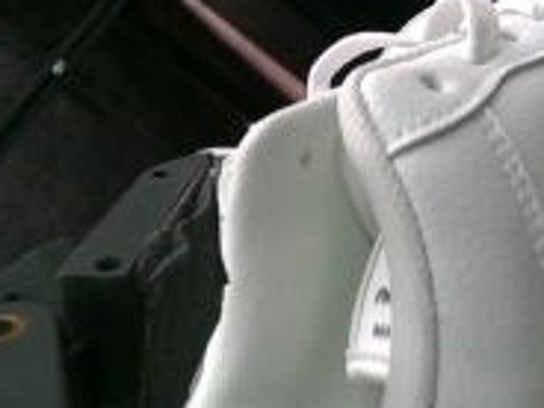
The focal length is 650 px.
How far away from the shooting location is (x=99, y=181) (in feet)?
4.532

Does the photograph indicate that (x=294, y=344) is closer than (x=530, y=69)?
No

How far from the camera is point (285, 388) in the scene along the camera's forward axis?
0.468ft

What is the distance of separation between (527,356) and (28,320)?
0.247 feet

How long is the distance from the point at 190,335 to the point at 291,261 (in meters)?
0.058

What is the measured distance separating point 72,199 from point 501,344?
131.4 centimetres

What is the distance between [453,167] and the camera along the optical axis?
0.108 meters

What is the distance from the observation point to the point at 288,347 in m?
0.144

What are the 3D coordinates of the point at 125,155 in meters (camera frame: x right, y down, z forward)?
(-0.306, -0.107, 1.425)

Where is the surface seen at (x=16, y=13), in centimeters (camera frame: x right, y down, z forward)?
(-52.0, -39.5, 137.2)

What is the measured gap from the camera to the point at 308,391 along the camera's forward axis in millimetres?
145

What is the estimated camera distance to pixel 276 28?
1.722 meters

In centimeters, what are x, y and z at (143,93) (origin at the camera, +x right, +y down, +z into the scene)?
(-28.3, -25.2, 148.2)

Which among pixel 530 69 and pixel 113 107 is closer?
pixel 530 69

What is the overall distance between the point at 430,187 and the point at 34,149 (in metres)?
1.318

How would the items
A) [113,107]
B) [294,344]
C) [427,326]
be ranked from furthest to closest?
[113,107], [294,344], [427,326]

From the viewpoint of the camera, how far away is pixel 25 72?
135.8 centimetres

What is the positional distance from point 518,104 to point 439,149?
2.2 centimetres

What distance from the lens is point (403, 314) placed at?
104 millimetres

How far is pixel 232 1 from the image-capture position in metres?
1.668

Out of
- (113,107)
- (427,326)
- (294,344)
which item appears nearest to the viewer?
(427,326)
